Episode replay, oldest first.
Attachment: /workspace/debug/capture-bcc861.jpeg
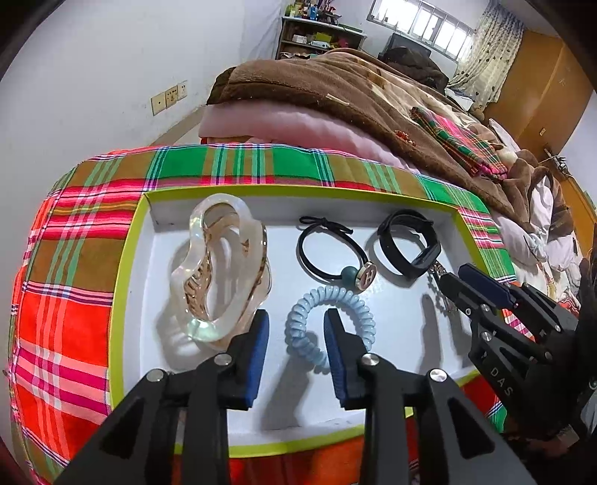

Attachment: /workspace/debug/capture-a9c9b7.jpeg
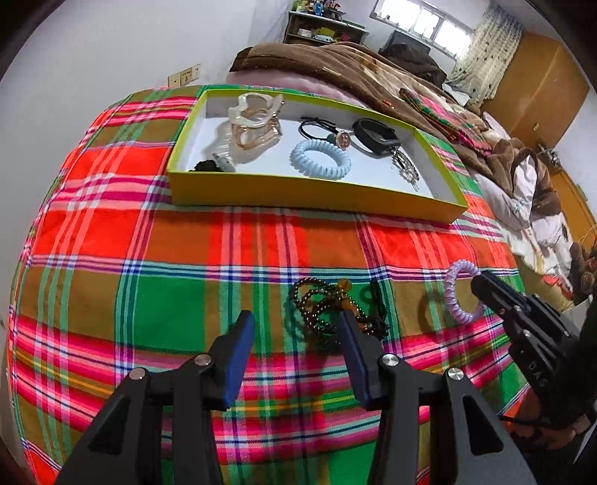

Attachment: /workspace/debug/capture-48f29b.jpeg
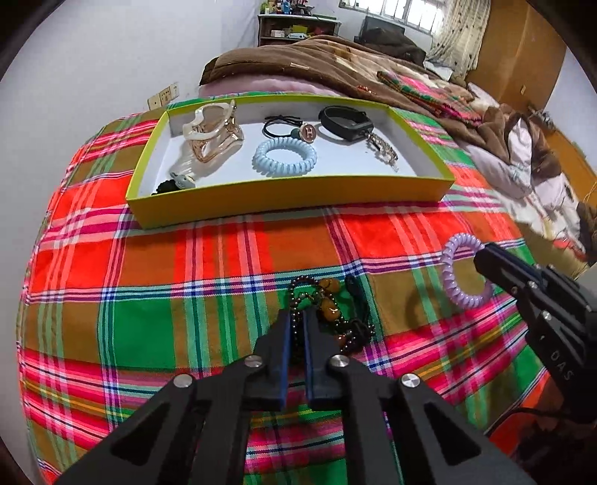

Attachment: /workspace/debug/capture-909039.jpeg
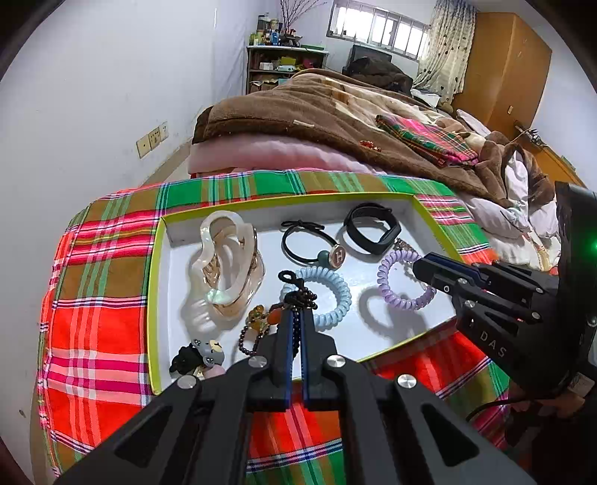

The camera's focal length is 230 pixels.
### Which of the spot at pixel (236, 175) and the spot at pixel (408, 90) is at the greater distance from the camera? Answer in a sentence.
I'd go with the spot at pixel (408, 90).

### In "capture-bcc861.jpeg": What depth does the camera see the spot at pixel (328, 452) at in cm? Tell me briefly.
9.8 centimetres.

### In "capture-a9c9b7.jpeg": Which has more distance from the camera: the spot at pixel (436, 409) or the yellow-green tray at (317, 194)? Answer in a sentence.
The yellow-green tray at (317, 194) sits farther back.

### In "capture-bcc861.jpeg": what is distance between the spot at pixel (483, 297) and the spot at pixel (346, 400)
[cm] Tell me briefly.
12.8 centimetres or so.

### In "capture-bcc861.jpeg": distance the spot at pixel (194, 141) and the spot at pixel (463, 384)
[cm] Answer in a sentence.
I get 127.9 centimetres.

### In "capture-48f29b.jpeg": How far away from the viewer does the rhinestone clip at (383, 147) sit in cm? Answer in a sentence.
It's roughly 22.8 centimetres from the lens.

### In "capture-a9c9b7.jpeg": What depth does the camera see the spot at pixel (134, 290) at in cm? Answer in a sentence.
The camera is 11.3 centimetres from the spot at pixel (134, 290).

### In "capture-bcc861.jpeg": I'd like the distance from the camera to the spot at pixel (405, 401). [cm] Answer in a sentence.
I'd say 6.2 centimetres.

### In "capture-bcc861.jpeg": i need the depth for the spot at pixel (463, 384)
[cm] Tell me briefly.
Looks like 10.3 centimetres.

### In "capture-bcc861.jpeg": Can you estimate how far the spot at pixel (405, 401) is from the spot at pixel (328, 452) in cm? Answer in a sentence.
They're about 7.8 centimetres apart.

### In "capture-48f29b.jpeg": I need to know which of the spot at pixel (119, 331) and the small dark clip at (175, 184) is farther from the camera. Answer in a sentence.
The small dark clip at (175, 184) is more distant.

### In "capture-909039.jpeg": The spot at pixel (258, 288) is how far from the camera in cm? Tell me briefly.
Roughly 18.2 centimetres.

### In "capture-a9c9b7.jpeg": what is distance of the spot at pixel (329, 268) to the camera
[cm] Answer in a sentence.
It's about 15.2 centimetres away.

